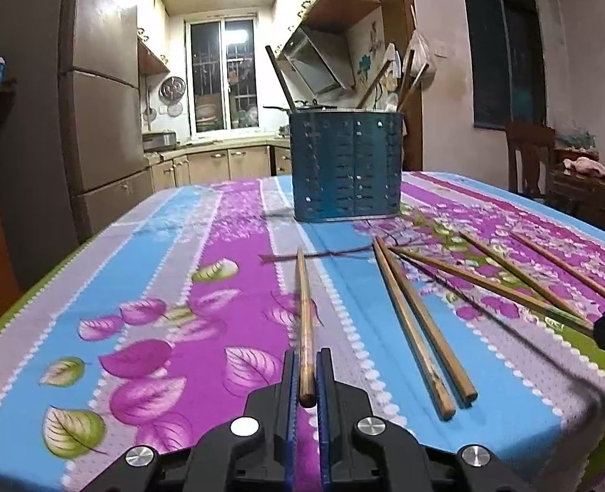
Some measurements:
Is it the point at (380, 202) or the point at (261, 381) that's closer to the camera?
point at (261, 381)

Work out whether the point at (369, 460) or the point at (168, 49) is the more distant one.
point at (168, 49)

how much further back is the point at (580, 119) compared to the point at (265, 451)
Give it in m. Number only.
1.624

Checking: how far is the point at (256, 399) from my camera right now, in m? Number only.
0.093

